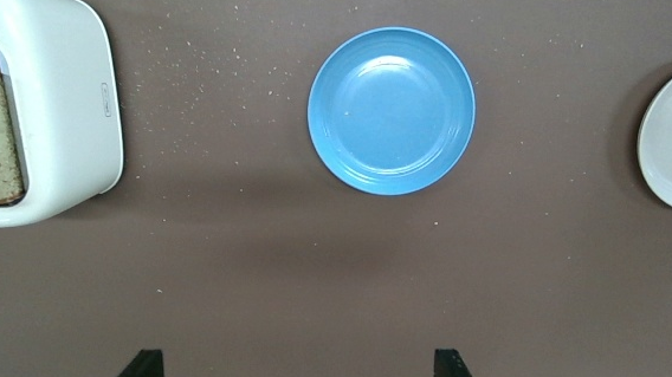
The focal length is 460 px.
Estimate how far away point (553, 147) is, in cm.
58.0
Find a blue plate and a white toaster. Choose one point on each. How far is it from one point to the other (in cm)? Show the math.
Blue plate: at (392, 97), depth ≈ 55.2 cm
White toaster: at (47, 39), depth ≈ 41.0 cm
Difference in the image plane ≈ 33.1 cm
Depth difference = 55.2 - 41.0 = 14.2 cm
Total distance = √(difference in the image plane² + depth difference²) = √(33.1² + 14.2²) = 36.0 cm
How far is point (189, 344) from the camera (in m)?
0.638
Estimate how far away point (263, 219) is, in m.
0.596
